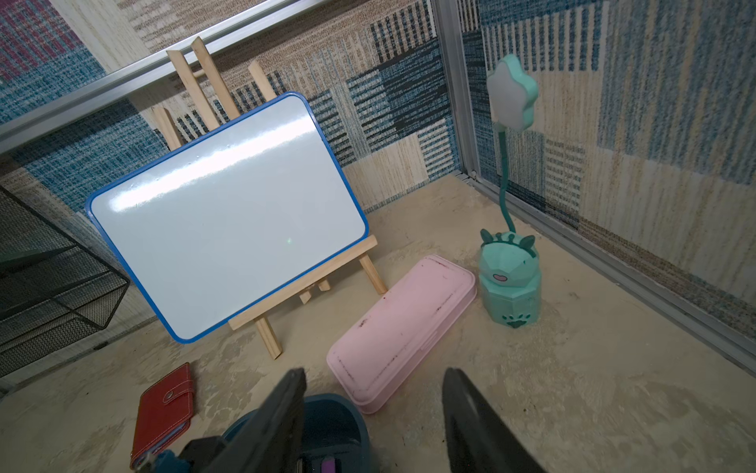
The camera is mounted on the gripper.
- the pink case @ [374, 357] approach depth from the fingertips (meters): 0.15
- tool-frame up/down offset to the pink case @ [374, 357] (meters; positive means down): 0.17
